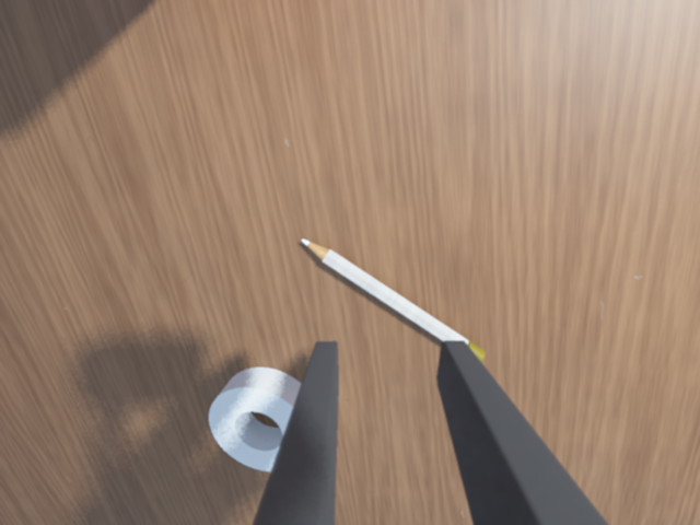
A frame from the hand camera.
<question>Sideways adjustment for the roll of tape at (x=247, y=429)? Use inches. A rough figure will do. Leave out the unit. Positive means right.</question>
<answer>-3</answer>
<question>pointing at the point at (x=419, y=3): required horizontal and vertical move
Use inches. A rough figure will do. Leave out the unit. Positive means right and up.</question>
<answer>[+1, +4]</answer>
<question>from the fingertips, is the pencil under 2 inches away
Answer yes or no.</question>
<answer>No</answer>
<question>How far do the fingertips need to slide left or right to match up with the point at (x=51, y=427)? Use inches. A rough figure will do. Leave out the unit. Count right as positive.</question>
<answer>-10</answer>
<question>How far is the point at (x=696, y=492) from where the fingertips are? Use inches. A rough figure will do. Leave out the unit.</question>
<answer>9</answer>
